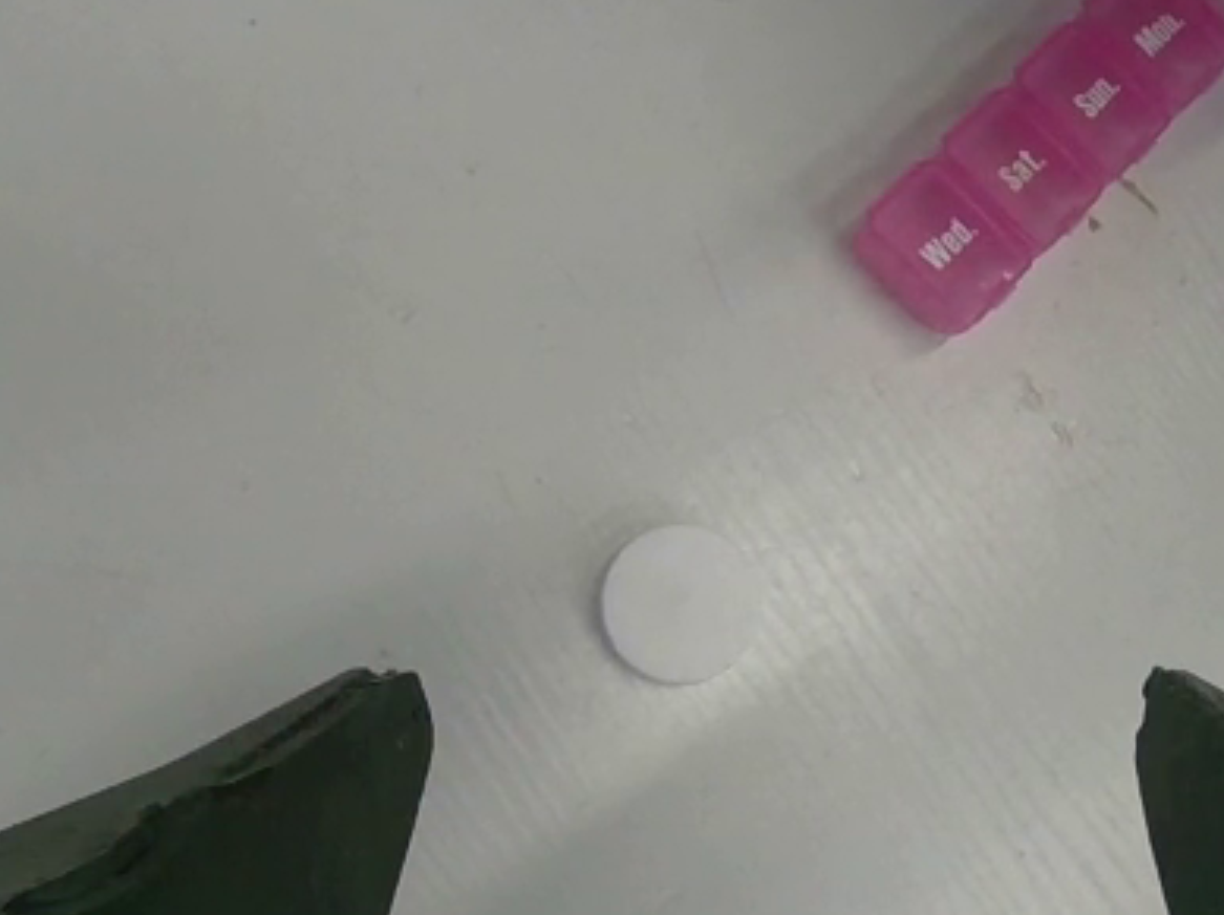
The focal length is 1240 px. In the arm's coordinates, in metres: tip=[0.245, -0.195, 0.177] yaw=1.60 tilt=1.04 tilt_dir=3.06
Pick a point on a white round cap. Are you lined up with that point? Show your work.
White round cap: pixel (678, 605)
Where the gripper would land if lowered straight down: (656, 717)
Offset right in the image ≈ 0.005 m
Offset up in the image ≈ 0.028 m
Image right, in the arm's axes = (cos(yaw), sin(yaw)) = (cos(1.60), sin(1.60)) = (-0.029, 1.000)
Image up, in the arm's axes = (-sin(yaw), cos(yaw)) = (-1.000, -0.029)
Move = offset right × image right + offset up × image up = 0.005 × (-0.029, 1.000) + 0.028 × (-1.000, -0.029) = (-0.028, 0.004) m
New position = tip + move = (0.245, -0.195) + (-0.028, 0.004) = (0.217, -0.191) m
Distance to move = √((-0.028)² + 0.004²) = 0.028 m
Lined up (within 0.02 m)? 0.028 ≥ 0.02, so no
